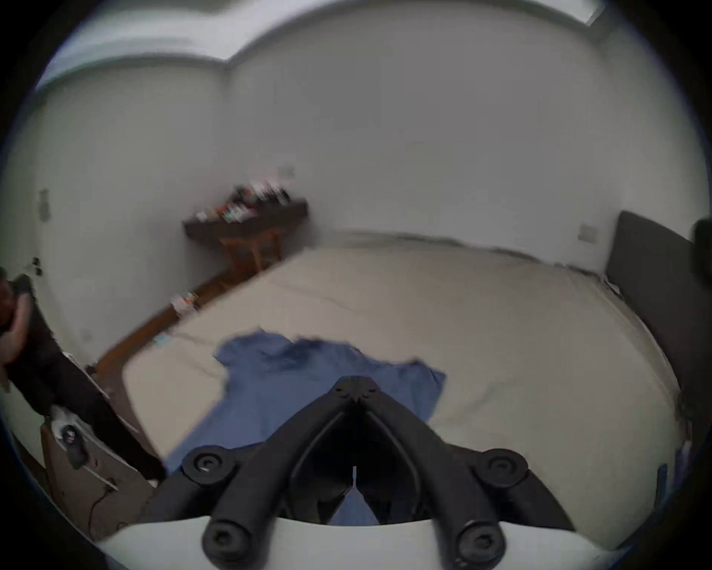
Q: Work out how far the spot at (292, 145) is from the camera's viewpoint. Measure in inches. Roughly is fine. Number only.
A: 52
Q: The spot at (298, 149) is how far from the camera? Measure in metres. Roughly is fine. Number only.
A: 1.33
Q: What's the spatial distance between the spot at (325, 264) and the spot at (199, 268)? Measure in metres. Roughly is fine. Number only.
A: 1.42
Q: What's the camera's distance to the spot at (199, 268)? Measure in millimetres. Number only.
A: 1586
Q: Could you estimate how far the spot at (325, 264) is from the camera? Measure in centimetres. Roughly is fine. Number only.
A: 96
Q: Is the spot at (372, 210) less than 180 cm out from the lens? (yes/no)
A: Yes
